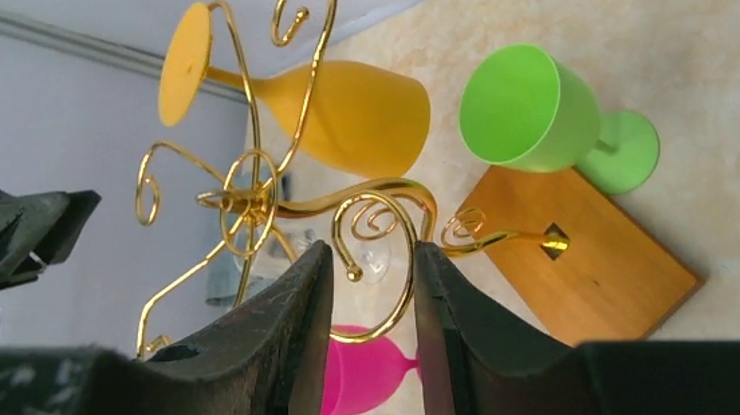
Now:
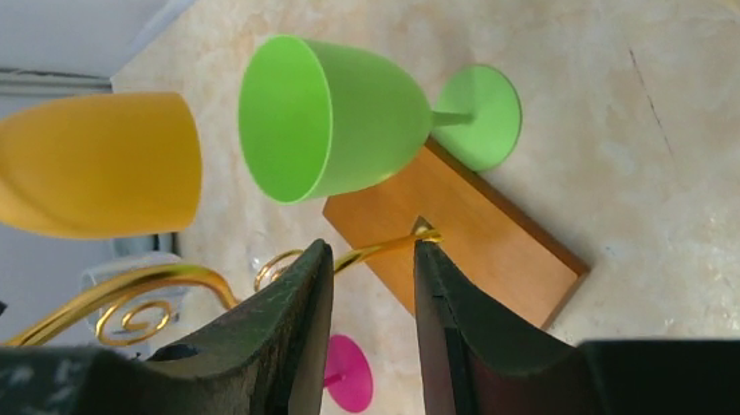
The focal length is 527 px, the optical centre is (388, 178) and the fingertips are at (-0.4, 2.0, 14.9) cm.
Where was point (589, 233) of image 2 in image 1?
[707, 252]
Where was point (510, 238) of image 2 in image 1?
[637, 248]
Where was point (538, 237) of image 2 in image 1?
[662, 249]
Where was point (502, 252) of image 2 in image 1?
[627, 259]
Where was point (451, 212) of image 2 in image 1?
[584, 222]
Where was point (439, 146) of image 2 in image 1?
[579, 170]
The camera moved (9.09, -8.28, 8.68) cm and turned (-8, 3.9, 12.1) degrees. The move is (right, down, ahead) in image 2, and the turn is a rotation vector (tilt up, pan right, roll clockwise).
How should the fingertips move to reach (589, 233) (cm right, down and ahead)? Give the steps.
Same point in image 1: (707, 252)
Lens distortion: small
With the camera's turn undone = (707, 252) rotated by (8, -3.9, -12.1) degrees = (660, 115)
Shift in y = 115 − 233 = -118 px
Pixels from centre = 115 − 178 = -63 px
Depth = (focal length × move down − pixels from centre × move ahead) / shift = (527 × (-8.28) − (-63) × 8.68) / (-118) = (-4363.56 − (-546.84)) / (-118) = -3816.72 / (-118) = 32.3 cm
Right of the camera = (x − centre x) × depth / focal length = (589 − 388) × 32.3 / 527 = 12.3 cm
Down from the camera = (y − centre y) × depth / focal length = (233 − 178) × 32.3 / 527 = 3.4 cm
From the fingertips = (right, down, depth) − fingertips = (12.3, 3.4, 32.3) − (-0.4, 2.0, 14.9) = (12.7, 1.4, 17.4) cm
Between the fingers? no
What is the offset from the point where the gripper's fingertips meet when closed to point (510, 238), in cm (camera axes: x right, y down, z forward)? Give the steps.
Same point in image 1: (637, 248)
Lens distortion: small
With the camera's turn undone = (637, 248) rotated by (8, -3.9, -12.1) degrees = (595, 125)
Shift in y = 125 − 238 = -113 px
Pixels from centre = 125 − 178 = -53 px
Depth = (focal length × move down − pixels from centre × move ahead) / shift = (527 × (-8.28) − (-53) × 8.68) / (-113) = (-4363.56 − (-460.04)) / (-113) = -3903.52 / (-113) = 34.5 cm
Right of the camera = (x − centre x) × depth / focal length = (510 − 388) × 34.5 / 527 = 8.0 cm
Down from the camera = (y − centre y) × depth / focal length = (238 − 178) × 34.5 / 527 = 3.9 cm
From the fingertips = (right, down, depth) − fingertips = (8.0, 3.9, 34.5) − (-0.4, 2.0, 14.9) = (8.4, 1.9, 19.6) cm
Between the fingers? no
